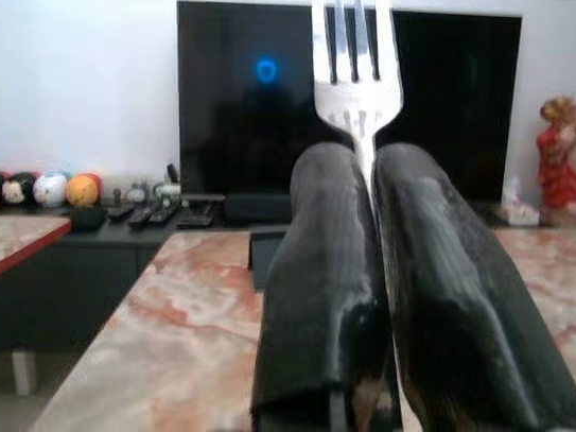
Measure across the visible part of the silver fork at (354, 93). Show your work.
Real span: about 2.4 cm
Opposite edges: (315, 97), (401, 89)
Span in the image = sqrt((401 - 315)^2 + (97 - 89)^2) = 86 px
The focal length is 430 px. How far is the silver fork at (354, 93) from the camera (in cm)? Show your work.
Distance from the camera = focal length * real span / span in the image = 430 * 2.4 / 86 = 12.0 cm
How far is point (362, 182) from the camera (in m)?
0.083
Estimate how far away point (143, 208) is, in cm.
150.4
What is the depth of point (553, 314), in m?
0.522
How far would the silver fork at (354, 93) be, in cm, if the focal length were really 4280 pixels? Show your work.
Distance from the camera = focal length * real span / span in the image = 4280 * 2.4 / 86 = 119.4 cm
